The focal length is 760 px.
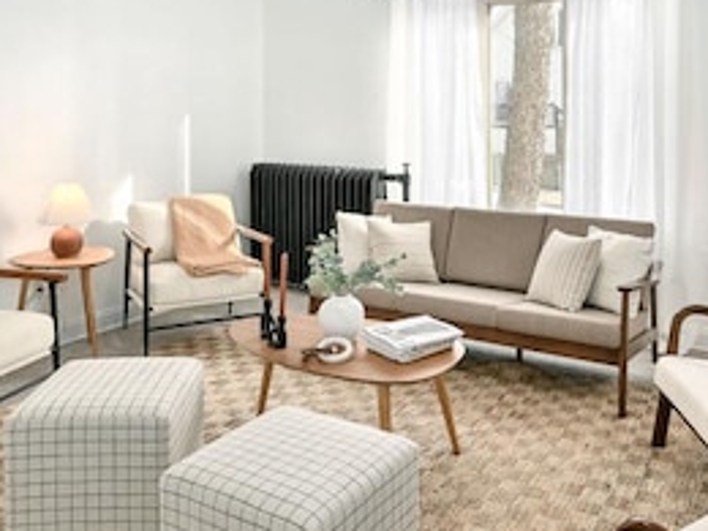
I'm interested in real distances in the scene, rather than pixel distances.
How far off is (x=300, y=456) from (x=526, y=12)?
3723 millimetres

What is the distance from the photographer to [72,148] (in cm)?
449

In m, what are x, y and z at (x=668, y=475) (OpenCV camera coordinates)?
(1.17, 0.76, 2.96)

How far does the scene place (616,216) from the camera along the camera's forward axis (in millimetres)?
4506

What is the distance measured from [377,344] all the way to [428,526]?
703mm

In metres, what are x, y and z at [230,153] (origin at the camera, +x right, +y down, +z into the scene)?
(-0.93, -0.86, 5.63)

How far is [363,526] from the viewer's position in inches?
76.5

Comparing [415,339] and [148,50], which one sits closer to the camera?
[415,339]

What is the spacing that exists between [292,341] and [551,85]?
2.63 m

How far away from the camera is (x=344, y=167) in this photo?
546 centimetres

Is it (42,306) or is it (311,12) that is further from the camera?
(311,12)

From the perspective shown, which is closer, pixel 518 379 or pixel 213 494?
pixel 213 494

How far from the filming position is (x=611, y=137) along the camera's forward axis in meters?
4.45

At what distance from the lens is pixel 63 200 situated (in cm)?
418

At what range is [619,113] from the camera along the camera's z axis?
4.40 metres

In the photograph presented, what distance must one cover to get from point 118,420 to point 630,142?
3.32 metres

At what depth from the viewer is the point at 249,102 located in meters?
5.73

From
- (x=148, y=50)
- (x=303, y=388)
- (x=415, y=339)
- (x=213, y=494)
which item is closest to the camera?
(x=213, y=494)

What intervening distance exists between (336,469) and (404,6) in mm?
3875

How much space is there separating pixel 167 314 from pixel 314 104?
74.2 inches

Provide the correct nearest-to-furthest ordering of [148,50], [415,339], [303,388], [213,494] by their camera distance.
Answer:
[213,494], [415,339], [303,388], [148,50]

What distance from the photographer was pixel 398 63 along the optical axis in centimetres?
514

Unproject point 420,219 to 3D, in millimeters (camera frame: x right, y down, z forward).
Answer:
(407, -301, 4608)
